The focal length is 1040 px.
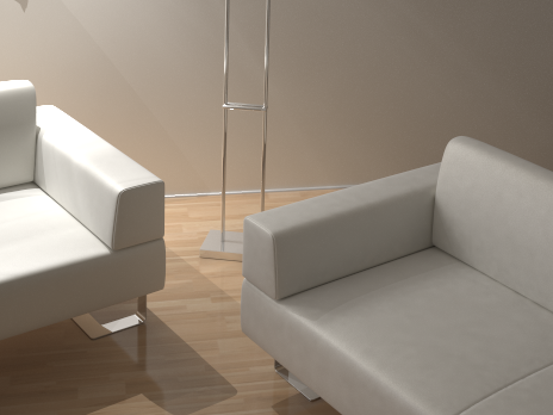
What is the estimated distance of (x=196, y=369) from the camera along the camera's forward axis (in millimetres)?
3540

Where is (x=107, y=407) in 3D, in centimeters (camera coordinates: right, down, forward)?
(-50, 58, 336)

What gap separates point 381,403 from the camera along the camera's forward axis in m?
2.82

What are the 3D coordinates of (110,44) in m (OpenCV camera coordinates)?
(-0.70, -0.68, 4.40)

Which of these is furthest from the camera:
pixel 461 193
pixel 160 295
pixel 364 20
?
pixel 364 20

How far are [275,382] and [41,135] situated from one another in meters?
1.20

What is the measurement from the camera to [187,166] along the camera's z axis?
4.69 metres

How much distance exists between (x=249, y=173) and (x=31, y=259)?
157 cm

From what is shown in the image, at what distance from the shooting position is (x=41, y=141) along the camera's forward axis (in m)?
3.80

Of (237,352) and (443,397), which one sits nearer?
(443,397)

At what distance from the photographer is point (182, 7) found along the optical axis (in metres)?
4.38

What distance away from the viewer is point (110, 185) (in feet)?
11.2

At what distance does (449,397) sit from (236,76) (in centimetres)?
218

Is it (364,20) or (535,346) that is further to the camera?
(364,20)

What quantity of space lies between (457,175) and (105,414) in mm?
1276

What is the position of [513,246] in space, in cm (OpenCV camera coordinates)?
(71, 11, 317)

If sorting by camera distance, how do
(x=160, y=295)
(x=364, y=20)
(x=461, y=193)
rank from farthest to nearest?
(x=364, y=20) → (x=160, y=295) → (x=461, y=193)

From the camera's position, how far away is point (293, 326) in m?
3.10

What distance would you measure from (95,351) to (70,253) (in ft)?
1.30

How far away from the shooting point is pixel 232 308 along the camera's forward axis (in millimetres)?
3882

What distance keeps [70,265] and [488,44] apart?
2263 mm

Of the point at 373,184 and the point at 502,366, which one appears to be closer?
the point at 502,366

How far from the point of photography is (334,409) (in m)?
3.35
